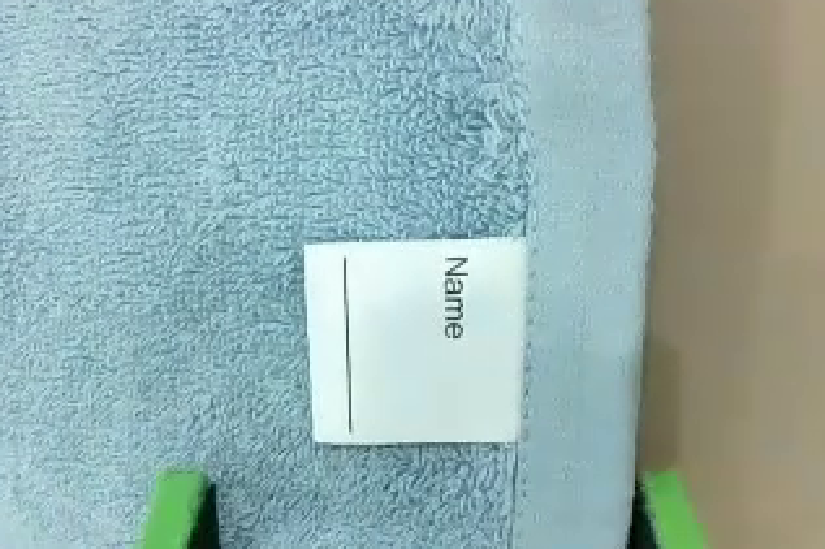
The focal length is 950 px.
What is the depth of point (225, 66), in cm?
14.3
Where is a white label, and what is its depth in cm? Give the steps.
Position in the image: (415, 339)
Opposite edges: (311, 340), (524, 340)
Size in pixels = 524 - 311 = 213 px
Actual size ≈ 3.3 cm
Distance from the camera = focal length · actual size / size in pixels = 950 · 3.3 / 213 = 14.7 cm
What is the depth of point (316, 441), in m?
0.148
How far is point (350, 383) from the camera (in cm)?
14.5
